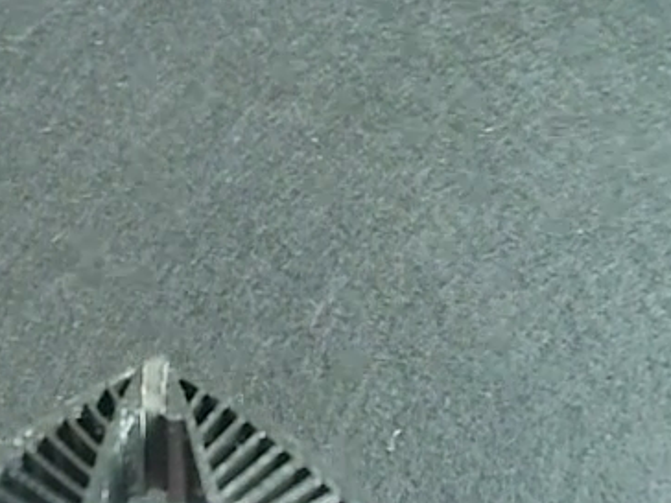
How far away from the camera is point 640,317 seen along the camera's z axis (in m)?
0.178

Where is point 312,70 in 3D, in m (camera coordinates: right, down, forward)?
(-0.005, -0.041, 0.192)

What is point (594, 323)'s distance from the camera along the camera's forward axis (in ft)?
0.578

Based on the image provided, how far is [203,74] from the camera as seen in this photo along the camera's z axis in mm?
188

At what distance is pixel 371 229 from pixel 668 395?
0.066 meters

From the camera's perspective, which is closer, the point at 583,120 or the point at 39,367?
the point at 39,367

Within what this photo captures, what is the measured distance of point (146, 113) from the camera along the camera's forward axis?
0.183 meters

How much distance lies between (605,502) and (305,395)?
0.059 meters

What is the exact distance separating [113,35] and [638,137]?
0.121m

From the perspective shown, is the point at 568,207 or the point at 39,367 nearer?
the point at 39,367

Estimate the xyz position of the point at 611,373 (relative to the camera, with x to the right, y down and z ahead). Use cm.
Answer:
(5.4, 2.4, 17.2)

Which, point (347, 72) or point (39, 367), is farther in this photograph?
point (347, 72)

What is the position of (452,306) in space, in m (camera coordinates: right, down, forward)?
(0.024, 0.011, 0.174)

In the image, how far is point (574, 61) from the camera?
0.201m

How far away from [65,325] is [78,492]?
7.3 cm

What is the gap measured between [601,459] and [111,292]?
0.101 metres

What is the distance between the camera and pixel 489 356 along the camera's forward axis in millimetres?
171

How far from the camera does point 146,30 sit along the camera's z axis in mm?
191

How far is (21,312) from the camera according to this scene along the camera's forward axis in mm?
161

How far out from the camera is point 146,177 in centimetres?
17.6

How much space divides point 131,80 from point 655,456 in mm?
133
